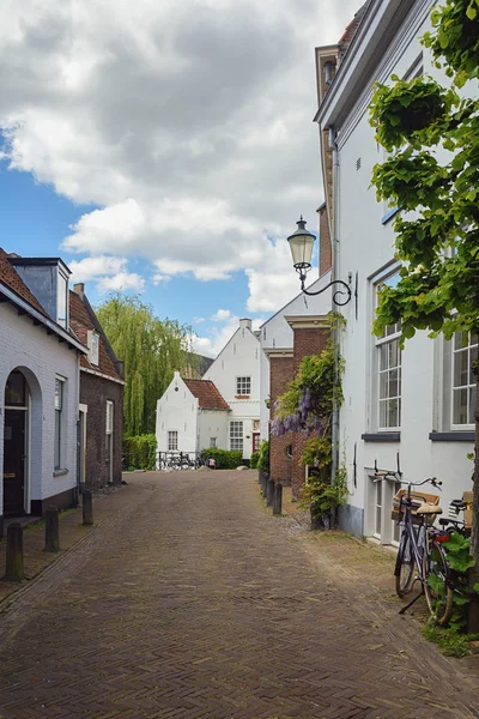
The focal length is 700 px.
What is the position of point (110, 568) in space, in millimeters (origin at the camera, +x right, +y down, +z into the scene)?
(-1624, 2636, 8836)

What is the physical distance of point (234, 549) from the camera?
33.5 feet

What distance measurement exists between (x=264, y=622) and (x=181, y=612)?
826mm

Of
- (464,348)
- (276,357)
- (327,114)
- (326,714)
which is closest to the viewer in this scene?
(326,714)

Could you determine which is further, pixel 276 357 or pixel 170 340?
pixel 170 340

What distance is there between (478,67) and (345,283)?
6696 millimetres

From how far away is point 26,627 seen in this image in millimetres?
6160

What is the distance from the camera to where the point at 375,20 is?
9.38 metres

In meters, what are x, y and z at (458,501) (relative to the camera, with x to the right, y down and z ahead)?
(2.00, 1.30, 6.40)

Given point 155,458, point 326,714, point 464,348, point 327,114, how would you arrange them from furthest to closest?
1. point 155,458
2. point 327,114
3. point 464,348
4. point 326,714

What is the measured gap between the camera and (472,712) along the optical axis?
164 inches

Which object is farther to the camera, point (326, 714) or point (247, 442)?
point (247, 442)

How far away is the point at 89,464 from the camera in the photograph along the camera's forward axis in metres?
20.1

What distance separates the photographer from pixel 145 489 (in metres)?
22.8

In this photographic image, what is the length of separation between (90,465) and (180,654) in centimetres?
1551

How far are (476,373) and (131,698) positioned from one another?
3.45 metres

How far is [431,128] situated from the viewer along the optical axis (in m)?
5.53

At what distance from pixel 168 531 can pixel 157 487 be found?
11884 mm

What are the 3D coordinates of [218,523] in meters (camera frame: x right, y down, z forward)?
(-0.40, 3.14, 13.45)

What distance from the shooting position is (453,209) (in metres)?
5.04

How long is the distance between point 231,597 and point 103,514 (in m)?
8.47

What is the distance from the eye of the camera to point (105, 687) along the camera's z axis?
182 inches
